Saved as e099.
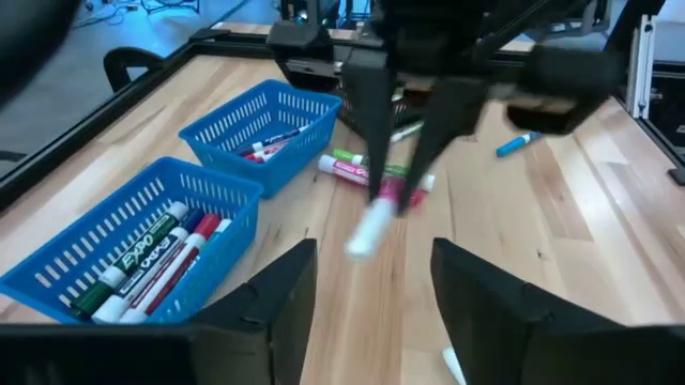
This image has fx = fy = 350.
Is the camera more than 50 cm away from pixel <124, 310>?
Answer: No.
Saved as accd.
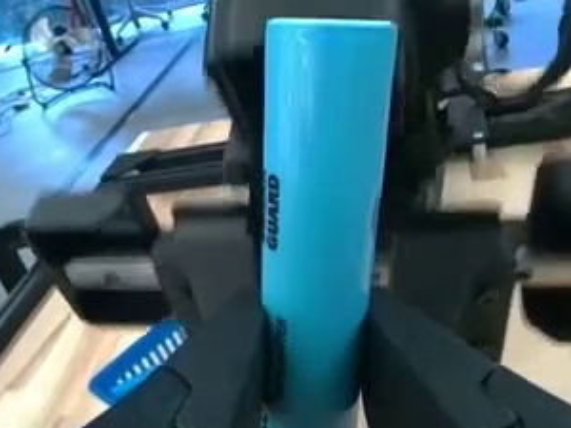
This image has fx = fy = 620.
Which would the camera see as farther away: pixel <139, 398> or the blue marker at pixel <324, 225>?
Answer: The blue marker at pixel <324, 225>.
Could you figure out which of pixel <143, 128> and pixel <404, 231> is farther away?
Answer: Pixel <143, 128>.
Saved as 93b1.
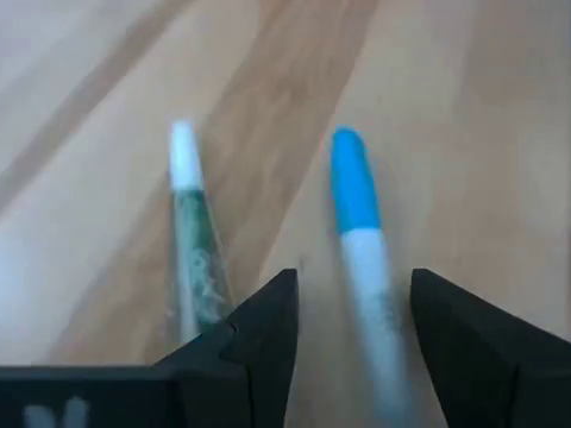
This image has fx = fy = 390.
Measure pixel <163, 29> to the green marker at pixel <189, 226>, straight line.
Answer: 11.6 cm.
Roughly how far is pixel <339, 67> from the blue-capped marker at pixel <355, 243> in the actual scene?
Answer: 8.9 cm.
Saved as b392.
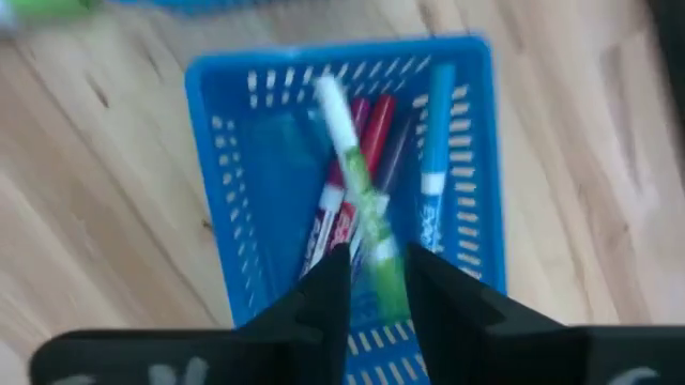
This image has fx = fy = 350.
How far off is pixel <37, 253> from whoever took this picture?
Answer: 15.6 cm.
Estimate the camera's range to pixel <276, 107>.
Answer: 16.9 cm.
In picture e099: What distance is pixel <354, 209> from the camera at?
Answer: 35.4 cm.
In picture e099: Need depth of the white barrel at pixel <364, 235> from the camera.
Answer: 16.8 cm.
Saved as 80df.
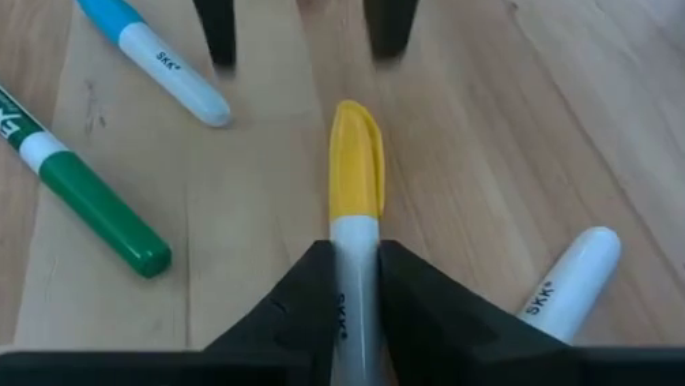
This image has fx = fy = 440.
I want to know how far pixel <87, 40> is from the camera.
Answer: 15.6 cm.
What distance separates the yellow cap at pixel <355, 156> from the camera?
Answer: 11.7 cm.
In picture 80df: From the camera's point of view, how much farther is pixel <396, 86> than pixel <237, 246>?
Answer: 2.8 cm.
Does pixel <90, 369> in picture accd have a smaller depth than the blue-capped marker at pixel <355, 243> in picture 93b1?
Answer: No.
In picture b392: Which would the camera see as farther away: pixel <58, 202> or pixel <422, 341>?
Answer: Pixel <58, 202>.
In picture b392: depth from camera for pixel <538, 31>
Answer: 20.7 cm.
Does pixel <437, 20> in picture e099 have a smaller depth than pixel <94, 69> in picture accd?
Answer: Yes.
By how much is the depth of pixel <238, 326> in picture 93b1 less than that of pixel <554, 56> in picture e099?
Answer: 9.9 cm.
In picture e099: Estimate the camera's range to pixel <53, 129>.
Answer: 201.3 cm.
